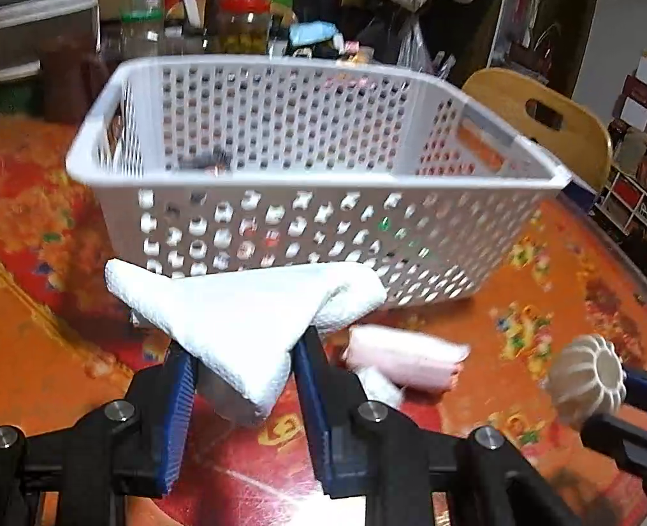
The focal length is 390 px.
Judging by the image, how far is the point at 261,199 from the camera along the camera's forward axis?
0.550 ft

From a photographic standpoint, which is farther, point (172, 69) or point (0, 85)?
point (0, 85)

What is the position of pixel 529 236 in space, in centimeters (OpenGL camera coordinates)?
(24.3, 2.6, -41.4)

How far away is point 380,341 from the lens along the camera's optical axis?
234 mm

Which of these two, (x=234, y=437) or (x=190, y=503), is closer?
(x=190, y=503)

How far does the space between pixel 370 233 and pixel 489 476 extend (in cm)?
15.0

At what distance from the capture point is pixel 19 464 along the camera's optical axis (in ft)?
0.169

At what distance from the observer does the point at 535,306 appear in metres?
0.328

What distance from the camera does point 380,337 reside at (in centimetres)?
23.6

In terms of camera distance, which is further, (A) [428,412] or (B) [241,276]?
(A) [428,412]

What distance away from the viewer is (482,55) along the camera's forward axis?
2028mm

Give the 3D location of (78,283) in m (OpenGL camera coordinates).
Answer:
(-0.178, -0.018, -0.250)

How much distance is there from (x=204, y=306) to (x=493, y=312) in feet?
0.883

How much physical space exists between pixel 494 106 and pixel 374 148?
1.906 feet

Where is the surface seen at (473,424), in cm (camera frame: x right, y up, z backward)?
(10.3, -10.5, -23.1)

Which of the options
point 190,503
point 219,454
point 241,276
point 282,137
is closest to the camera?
point 241,276

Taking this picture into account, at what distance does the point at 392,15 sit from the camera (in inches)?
35.95

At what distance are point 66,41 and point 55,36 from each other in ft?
0.161

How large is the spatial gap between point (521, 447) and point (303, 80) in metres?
0.342

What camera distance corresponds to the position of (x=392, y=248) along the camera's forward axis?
0.218 meters

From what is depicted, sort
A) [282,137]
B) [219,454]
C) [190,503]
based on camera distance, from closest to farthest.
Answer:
[190,503], [219,454], [282,137]

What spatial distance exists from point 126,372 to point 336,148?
11.26 inches

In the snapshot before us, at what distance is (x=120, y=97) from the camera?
8.81 inches
